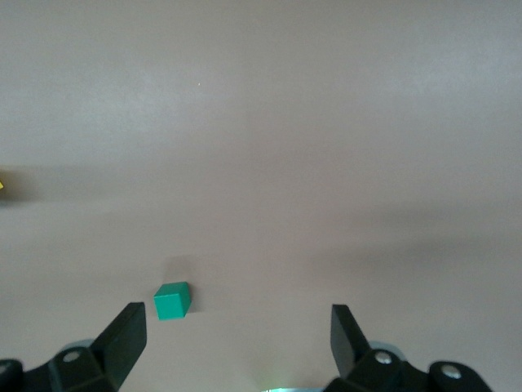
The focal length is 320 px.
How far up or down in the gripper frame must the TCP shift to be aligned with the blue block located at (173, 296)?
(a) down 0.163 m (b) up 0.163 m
(a) down 0.163 m
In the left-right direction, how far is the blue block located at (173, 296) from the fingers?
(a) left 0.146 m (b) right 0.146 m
(a) left 0.146 m
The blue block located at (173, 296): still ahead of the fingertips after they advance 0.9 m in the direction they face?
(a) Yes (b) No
(b) No
